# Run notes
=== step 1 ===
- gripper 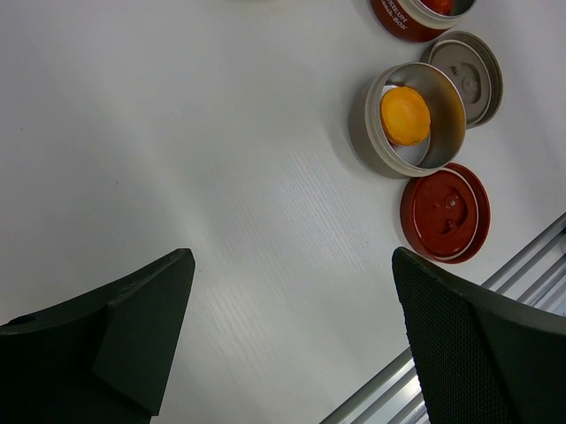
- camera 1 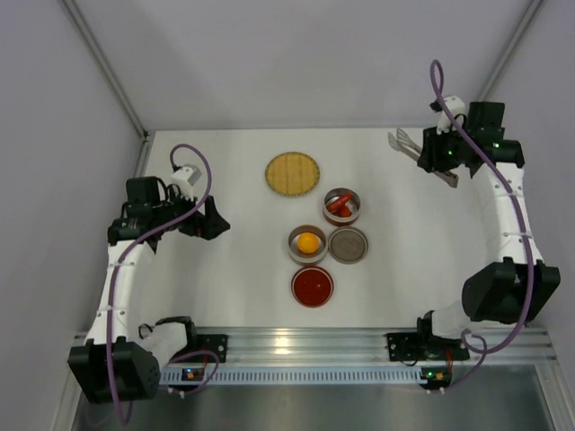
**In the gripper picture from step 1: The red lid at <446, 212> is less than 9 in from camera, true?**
No.

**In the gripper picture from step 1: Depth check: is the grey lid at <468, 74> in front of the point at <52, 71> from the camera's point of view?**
No.

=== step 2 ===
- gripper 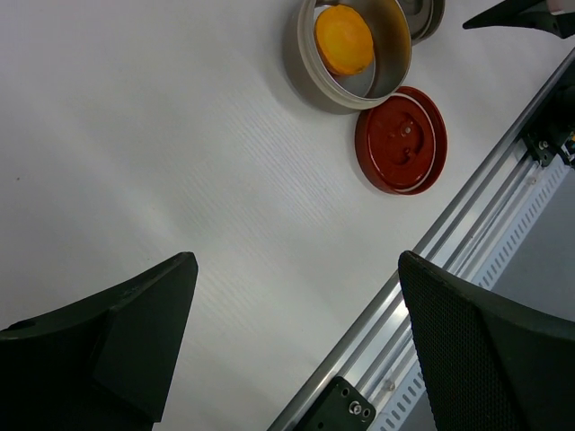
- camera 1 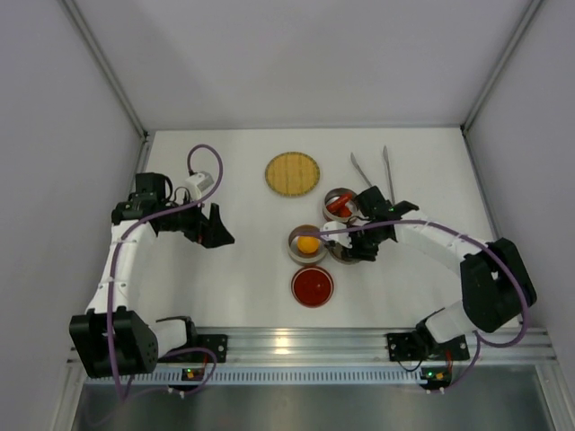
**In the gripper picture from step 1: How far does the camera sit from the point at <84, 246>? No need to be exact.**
Approximately 11 in.

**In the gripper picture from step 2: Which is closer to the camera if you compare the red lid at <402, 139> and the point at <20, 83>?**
The point at <20, 83> is closer.

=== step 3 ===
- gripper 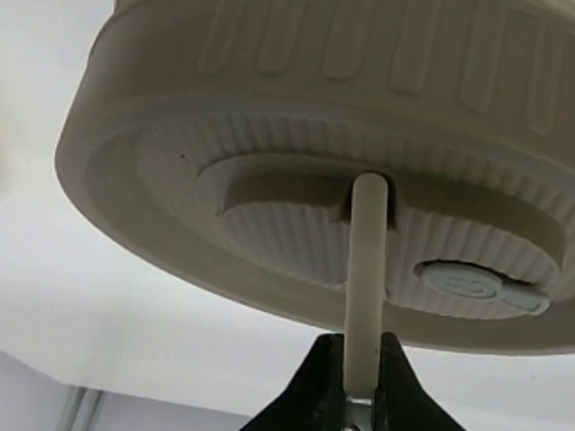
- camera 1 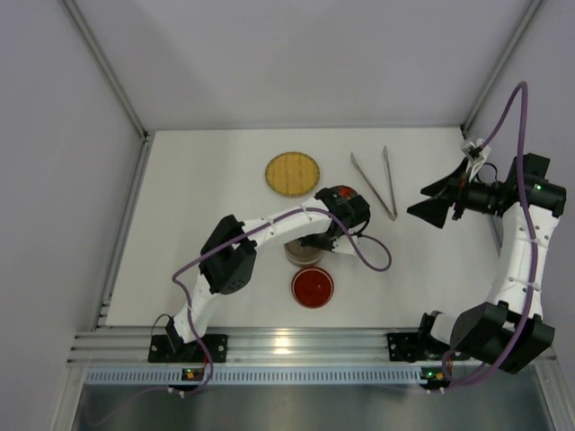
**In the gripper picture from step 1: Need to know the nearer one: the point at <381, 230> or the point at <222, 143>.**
Should be the point at <222, 143>.

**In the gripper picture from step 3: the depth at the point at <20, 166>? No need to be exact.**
That's 12 in.

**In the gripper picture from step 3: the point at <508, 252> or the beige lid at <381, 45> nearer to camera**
The closer one is the beige lid at <381, 45>.

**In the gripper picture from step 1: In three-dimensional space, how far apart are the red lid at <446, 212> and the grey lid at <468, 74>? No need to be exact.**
About 7 in, straight-line.

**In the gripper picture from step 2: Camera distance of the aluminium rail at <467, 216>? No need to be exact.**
Its depth is about 17 in.

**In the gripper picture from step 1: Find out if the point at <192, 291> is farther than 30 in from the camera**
No.

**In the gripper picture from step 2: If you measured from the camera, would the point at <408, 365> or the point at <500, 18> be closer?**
It's the point at <500, 18>.

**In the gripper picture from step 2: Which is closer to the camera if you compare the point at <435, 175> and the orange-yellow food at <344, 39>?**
That's the orange-yellow food at <344, 39>.

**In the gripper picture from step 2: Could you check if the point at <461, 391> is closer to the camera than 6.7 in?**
Yes.

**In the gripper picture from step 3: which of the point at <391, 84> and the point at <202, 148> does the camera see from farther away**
The point at <202, 148> is further away.

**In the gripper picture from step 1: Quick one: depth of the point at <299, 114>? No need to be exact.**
Approximately 14 in.

